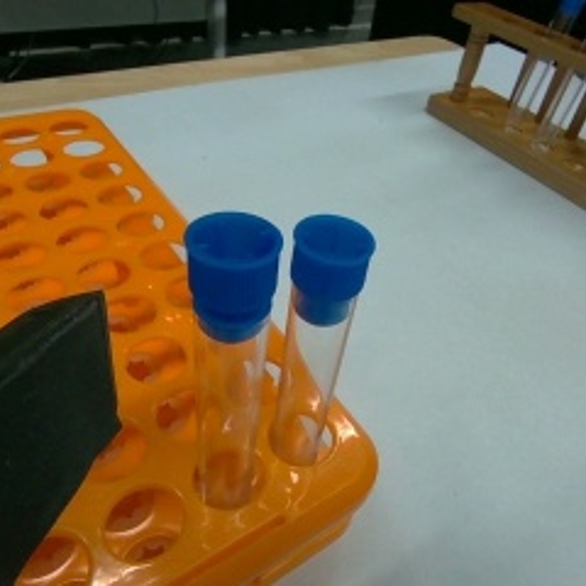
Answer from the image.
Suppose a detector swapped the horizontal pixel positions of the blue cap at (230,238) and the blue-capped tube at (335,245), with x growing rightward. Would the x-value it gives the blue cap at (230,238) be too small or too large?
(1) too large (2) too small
1
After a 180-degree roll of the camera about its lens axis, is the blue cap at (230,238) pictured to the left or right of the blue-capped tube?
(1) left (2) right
2
